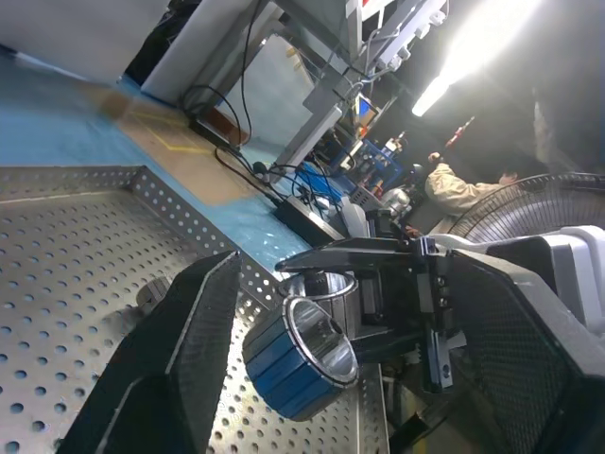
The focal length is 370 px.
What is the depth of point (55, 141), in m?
0.41
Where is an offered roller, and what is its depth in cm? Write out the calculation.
Location: (300, 354)
Edges: (265, 317), (332, 401)
Span in the image = √((332 − 265)² + (401 − 317)²) = 107 px
True span ≈ 3.5 cm
Distance from the camera = focal length × true span / span in the image = 370 × 3.5 / 107 = 12.1 cm
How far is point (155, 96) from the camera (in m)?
0.92
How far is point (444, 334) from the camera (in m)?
0.17
